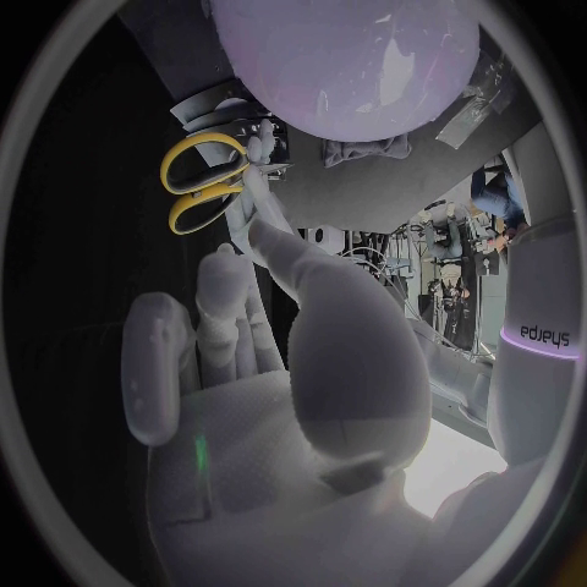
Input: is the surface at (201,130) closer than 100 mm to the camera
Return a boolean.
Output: False
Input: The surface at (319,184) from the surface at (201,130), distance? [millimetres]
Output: 289
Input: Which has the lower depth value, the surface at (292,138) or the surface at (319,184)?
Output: surface at (292,138)
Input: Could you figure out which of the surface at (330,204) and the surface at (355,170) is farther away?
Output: surface at (330,204)
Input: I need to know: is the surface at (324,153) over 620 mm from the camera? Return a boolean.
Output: False
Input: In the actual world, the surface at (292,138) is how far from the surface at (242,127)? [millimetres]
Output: 97
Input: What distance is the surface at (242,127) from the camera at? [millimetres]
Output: 214
